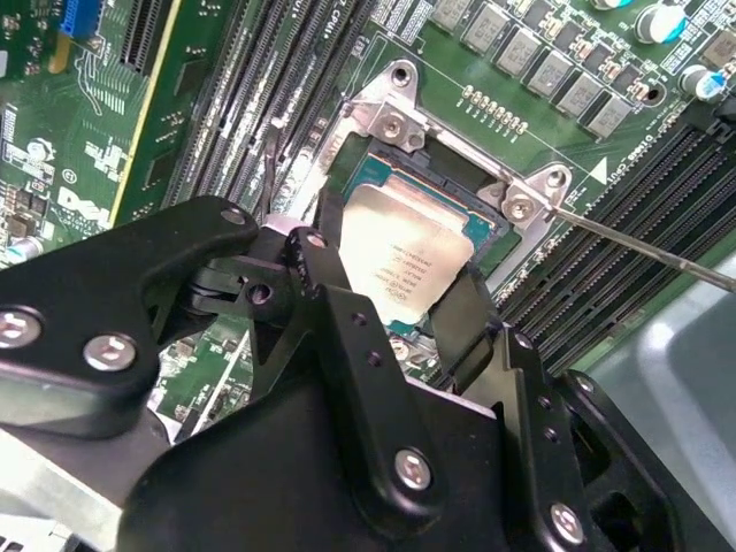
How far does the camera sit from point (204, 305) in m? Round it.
~0.10m
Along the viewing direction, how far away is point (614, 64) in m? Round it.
~0.12m
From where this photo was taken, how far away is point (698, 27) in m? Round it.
~0.12m
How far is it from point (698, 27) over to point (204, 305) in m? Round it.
~0.14m
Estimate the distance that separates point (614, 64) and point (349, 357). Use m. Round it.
~0.11m
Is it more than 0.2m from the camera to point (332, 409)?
no
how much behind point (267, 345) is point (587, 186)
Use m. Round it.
~0.03m
